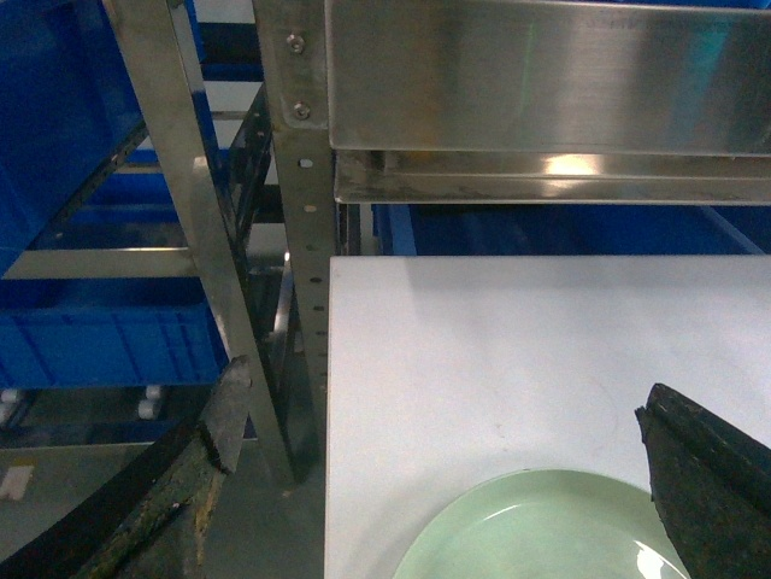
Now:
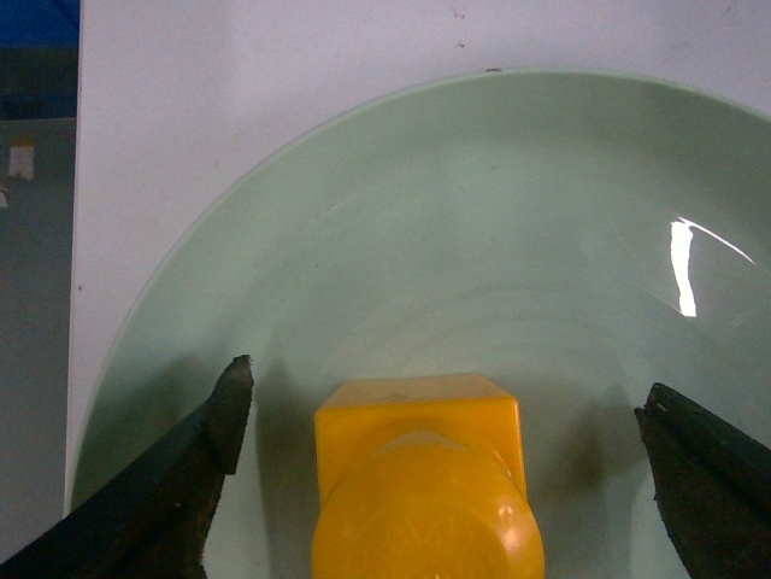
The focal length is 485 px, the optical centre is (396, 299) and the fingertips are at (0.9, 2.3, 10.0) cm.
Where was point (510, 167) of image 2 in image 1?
[535, 508]
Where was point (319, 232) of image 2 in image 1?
[457, 544]
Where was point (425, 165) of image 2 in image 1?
[501, 509]
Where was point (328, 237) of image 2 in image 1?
[460, 546]
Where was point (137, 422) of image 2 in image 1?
out of view
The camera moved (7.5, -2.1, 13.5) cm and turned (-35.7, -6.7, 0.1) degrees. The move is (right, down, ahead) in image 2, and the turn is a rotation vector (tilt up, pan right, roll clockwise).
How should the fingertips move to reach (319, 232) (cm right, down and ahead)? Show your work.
Same point in image 1: (457, 544)
Lens distortion: small
Without the rotation = (457, 544) rotated by (35.7, 6.7, -0.1) degrees = (509, 224)
Disparity in x = 509 - 319 = 190 px
Pixels from centre = 509 - 396 = 113 px
Depth = (focal length * move right - pixels from centre * move ahead) / disparity = (485 * 7.5 - 113 * 13.5) / 190 = (3637.5 - 1525.5) / 190 = 2112 / 190 = 11.1 cm
Right of the camera = (x - centre x) * depth / focal length = (319 - 396) * 11.1 / 485 = -1.8 cm
Down from the camera = (y - centre y) * depth / focal length = (232 - 299) * 11.1 / 485 = -1.5 cm
Offset = (right, down, depth) - fingertips = (-1.8, -1.5, 11.1) - (0.9, 2.3, 10.0) = (-2.7, -3.8, 1.1) cm
Between the fingers? no
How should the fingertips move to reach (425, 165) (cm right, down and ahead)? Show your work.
Same point in image 1: (501, 509)
Lens distortion: small
Without the rotation = (501, 509) rotated by (35.7, 6.7, -0.1) degrees = (555, 194)
Disparity in x = 555 - 425 = 130 px
Pixels from centre = 555 - 396 = 159 px
Depth = (focal length * move right - pixels from centre * move ahead) / disparity = (485 * 7.5 - 159 * 13.5) / 130 = (3637.5 - 2146.5) / 130 = 1491 / 130 = 11.5 cm
Right of the camera = (x - centre x) * depth / focal length = (425 - 396) * 11.5 / 485 = 0.7 cm
Down from the camera = (y - centre y) * depth / focal length = (165 - 299) * 11.5 / 485 = -3.2 cm
Offset = (right, down, depth) - fingertips = (0.7, -3.2, 11.5) - (0.9, 2.3, 10.0) = (-0.2, -5.5, 1.5) cm
Between the fingers? no
